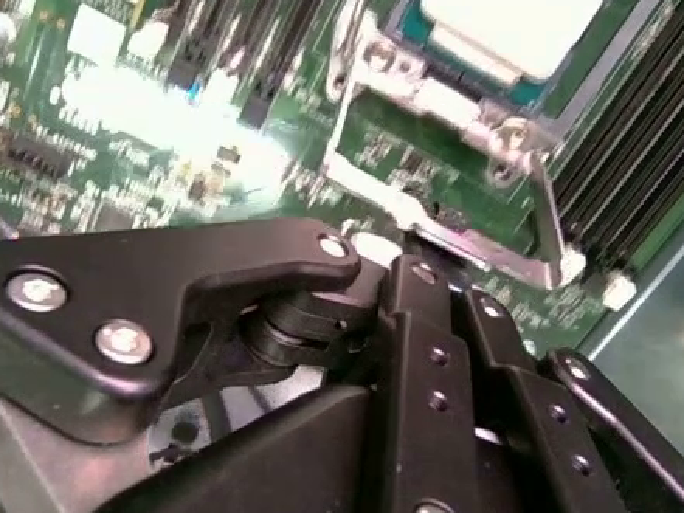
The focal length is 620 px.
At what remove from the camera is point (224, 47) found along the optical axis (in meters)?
0.17

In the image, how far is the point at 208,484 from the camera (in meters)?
0.06

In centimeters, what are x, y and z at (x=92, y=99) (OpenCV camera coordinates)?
(-7.3, -4.5, 18.3)

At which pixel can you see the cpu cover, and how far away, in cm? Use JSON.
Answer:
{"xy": [442, 99], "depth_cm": 17.6}

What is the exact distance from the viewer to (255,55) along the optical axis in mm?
173

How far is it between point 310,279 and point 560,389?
0.152 feet

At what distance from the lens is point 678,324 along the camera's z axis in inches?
7.21

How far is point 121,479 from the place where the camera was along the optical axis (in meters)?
0.07

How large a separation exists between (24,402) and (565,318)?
18.5cm

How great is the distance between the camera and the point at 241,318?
4.29 inches

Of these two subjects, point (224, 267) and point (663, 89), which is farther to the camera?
point (663, 89)

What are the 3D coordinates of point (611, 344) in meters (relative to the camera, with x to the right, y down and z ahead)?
(0.093, 0.031, 0.208)

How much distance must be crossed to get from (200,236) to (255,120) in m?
0.08

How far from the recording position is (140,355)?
0.07 m

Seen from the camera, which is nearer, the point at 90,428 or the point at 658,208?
the point at 90,428

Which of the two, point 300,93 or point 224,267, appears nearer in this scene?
point 224,267

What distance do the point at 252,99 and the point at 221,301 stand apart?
0.09 m

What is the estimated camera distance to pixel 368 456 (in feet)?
0.24
